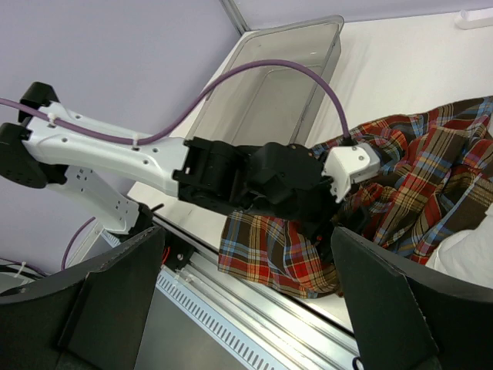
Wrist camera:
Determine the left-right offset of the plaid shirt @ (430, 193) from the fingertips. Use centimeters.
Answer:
Right by 22.9 centimeters.
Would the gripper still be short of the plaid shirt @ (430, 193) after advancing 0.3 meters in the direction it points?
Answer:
No.
